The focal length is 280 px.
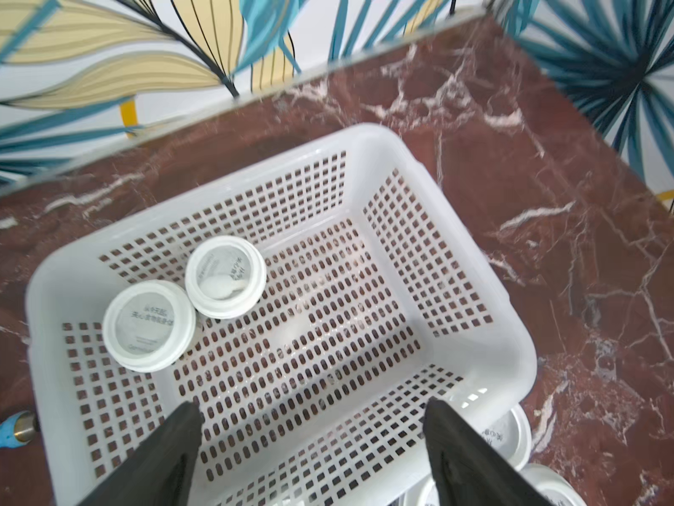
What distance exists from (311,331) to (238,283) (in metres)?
0.11

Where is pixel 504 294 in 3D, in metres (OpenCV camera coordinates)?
(0.143, 0.033, 0.259)

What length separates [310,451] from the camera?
0.871 feet

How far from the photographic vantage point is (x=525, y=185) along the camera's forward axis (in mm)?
437

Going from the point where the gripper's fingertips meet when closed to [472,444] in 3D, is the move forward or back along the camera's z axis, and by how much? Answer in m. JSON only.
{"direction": "back", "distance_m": 0.019}

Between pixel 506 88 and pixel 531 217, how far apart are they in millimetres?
219

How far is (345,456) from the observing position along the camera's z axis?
239mm

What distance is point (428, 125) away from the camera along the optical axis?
1.458 ft

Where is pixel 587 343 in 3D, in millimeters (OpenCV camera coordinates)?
(303, 103, 377)

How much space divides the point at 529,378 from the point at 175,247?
32.6cm

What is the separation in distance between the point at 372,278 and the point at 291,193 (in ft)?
0.45

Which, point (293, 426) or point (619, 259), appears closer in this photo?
point (293, 426)

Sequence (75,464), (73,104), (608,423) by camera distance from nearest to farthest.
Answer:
(75,464) < (73,104) < (608,423)

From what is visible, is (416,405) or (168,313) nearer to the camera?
(168,313)

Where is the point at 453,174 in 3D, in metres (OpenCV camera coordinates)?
(0.165, -0.106, 0.424)

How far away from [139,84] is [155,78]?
0.02 meters

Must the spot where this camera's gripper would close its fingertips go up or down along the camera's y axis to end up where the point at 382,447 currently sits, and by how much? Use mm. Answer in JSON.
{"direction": "down", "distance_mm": 98}

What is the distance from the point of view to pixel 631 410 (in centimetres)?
36.0

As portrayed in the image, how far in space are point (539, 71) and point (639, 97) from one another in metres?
0.14

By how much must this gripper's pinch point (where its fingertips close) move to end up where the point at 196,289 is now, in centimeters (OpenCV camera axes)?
(-11.3, -2.0, 14.1)

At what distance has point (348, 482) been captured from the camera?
8.35 inches

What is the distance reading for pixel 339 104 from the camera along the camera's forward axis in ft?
1.41

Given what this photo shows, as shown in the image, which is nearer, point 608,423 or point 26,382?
point 26,382

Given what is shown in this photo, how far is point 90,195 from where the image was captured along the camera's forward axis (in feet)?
1.08

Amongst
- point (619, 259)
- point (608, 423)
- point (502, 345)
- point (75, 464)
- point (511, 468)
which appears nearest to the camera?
point (511, 468)

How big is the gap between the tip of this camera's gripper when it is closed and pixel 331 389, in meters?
0.23

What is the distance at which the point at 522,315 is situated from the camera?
1.229 ft
